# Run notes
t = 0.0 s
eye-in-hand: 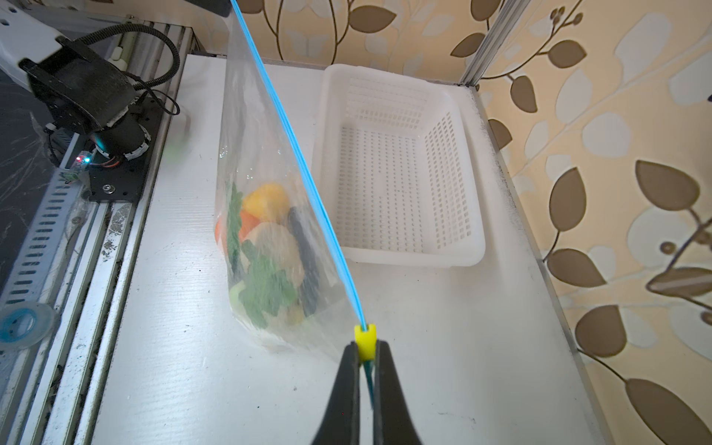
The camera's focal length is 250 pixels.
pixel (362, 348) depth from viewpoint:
90 mm
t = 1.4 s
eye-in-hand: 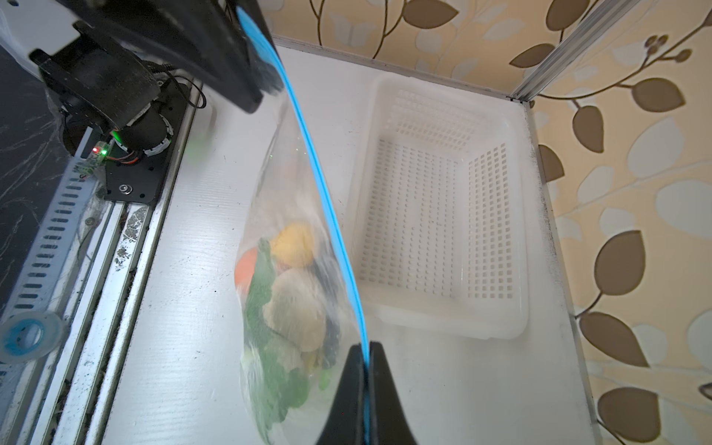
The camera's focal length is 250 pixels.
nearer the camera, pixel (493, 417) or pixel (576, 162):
pixel (493, 417)
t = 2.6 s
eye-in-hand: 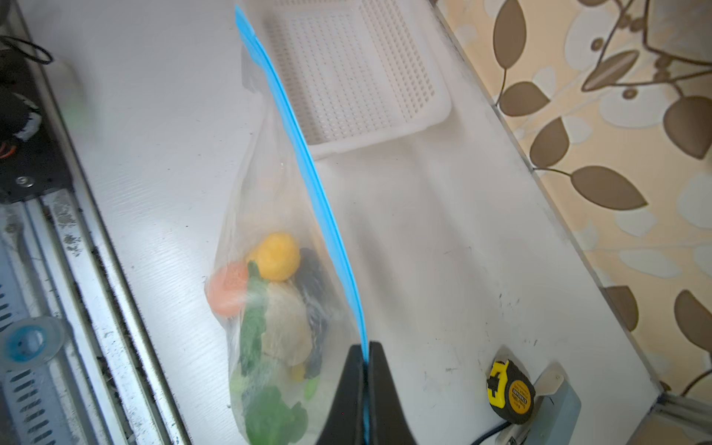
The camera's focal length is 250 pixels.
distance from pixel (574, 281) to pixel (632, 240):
117 mm
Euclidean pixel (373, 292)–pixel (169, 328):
279 mm
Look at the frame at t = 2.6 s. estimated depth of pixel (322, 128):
434 mm
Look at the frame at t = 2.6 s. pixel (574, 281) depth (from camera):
498 mm
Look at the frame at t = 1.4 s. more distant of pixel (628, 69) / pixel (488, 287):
pixel (628, 69)
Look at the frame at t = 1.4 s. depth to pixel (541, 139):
613 mm
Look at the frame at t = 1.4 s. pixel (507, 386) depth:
407 mm
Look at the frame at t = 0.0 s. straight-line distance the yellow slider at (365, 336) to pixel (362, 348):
4 mm
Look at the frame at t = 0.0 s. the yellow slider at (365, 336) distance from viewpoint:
92 mm
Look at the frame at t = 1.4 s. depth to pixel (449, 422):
370 mm
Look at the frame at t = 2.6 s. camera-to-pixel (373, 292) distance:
396 mm
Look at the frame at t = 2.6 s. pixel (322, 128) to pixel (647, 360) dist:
784 mm
